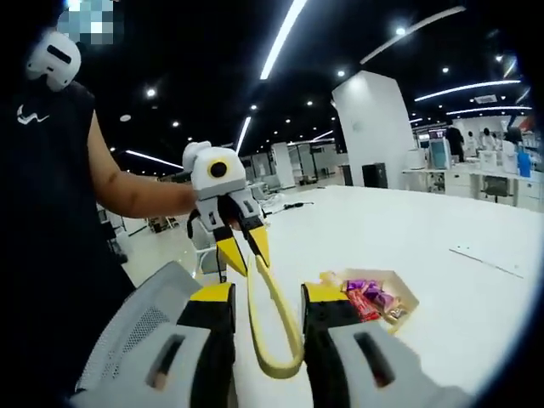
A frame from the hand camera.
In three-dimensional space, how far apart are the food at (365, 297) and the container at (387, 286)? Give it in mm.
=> 77 mm
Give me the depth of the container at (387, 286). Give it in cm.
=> 28.2 cm
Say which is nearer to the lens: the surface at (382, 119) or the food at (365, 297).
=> The food at (365, 297)
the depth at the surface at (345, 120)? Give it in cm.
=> 301.8 cm
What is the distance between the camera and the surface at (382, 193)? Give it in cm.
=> 106.4 cm
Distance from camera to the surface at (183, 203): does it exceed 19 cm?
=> Yes
